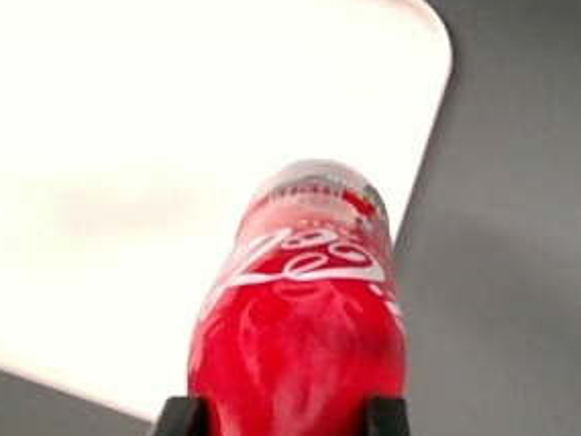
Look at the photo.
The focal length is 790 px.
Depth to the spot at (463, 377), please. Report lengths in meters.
0.444 meters.
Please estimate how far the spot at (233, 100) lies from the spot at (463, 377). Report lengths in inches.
7.9 inches.
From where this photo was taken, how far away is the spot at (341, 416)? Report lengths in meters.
0.143 meters.
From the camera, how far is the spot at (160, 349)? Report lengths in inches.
18.1 inches.
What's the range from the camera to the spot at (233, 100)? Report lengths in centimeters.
43.5 centimeters.
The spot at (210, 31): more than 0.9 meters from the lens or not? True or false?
False.
